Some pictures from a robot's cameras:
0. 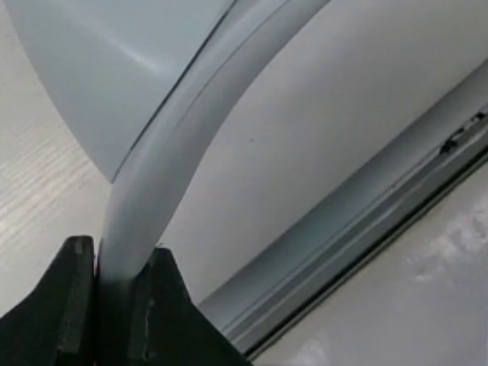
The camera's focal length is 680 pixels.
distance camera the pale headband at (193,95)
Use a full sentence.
Along the camera's viewing axis, the pale headband at (193,95) is 11.2 cm out.

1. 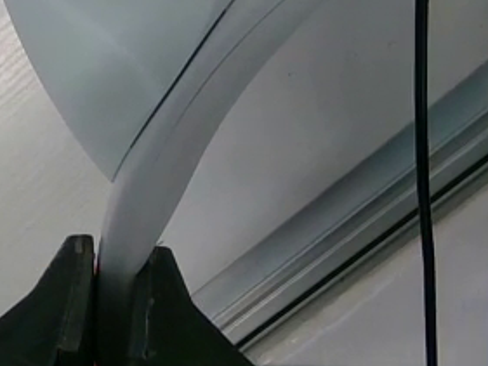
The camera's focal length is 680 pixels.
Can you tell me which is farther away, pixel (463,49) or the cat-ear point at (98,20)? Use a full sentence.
Looking at pixel (463,49) and the cat-ear point at (98,20), the one further back is pixel (463,49).

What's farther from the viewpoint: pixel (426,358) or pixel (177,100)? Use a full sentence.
Out of pixel (426,358) and pixel (177,100), the one further from the camera is pixel (426,358).

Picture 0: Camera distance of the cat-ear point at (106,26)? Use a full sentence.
The depth of the cat-ear point at (106,26) is 11.3 cm.

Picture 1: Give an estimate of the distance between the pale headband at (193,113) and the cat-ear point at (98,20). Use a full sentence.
The direct distance between the pale headband at (193,113) and the cat-ear point at (98,20) works out to 2.3 cm.

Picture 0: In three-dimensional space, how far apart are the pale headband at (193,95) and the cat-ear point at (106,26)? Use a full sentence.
The distance from the pale headband at (193,95) to the cat-ear point at (106,26) is 1.9 cm.

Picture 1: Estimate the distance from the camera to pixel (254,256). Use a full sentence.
The picture puts pixel (254,256) at a depth of 32.6 cm.

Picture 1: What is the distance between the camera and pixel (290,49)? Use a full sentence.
Seen from the camera, pixel (290,49) lies at a depth of 29.7 cm.

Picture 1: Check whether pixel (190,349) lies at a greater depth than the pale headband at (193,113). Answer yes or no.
no

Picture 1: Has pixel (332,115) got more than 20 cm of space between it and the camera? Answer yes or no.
yes

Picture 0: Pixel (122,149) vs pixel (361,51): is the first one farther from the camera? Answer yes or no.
no

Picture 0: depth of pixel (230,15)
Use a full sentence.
From the lens, pixel (230,15) is about 11.3 cm away.

